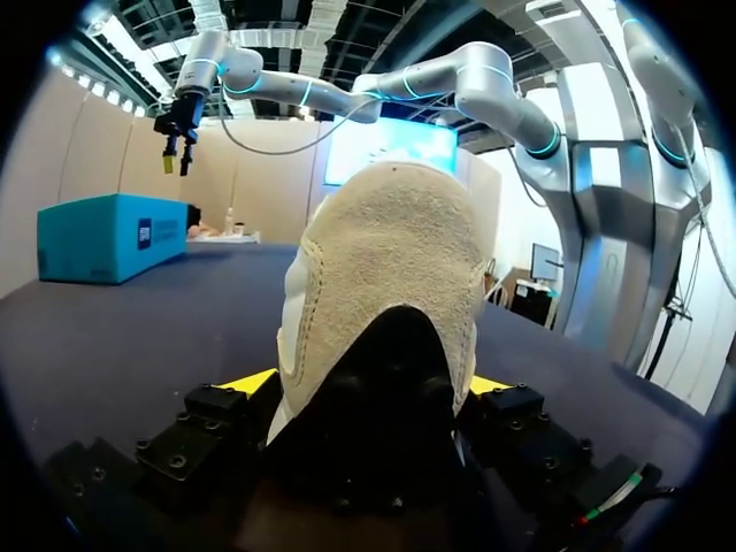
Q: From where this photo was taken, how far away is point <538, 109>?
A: 0.351 m
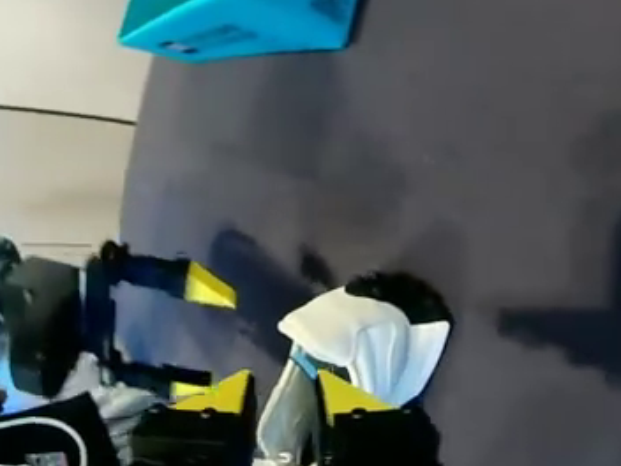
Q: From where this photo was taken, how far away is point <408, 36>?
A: 0.292 m
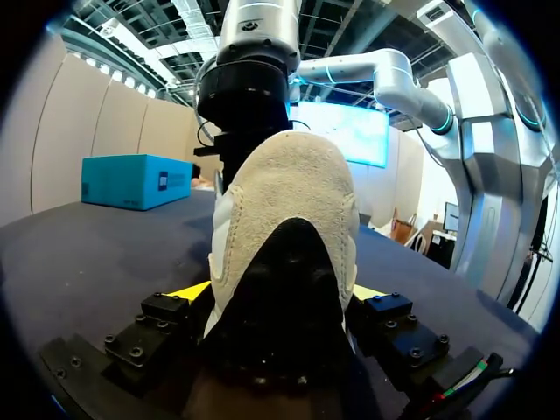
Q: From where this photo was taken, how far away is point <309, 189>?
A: 0.084 m
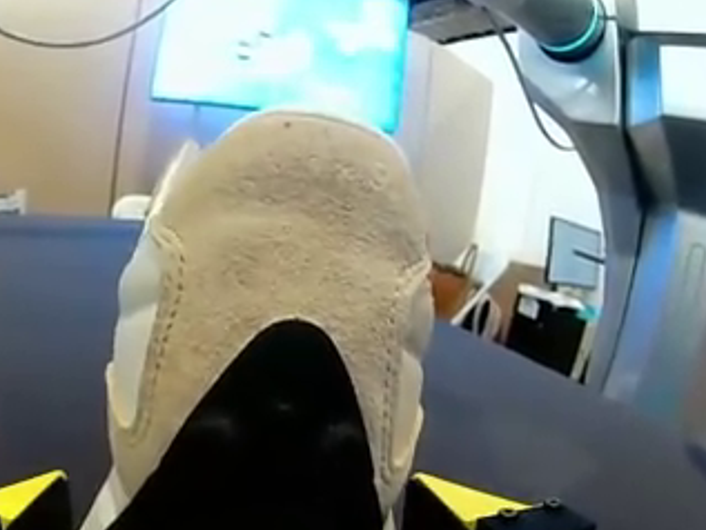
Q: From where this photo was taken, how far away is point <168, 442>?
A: 0.066 m
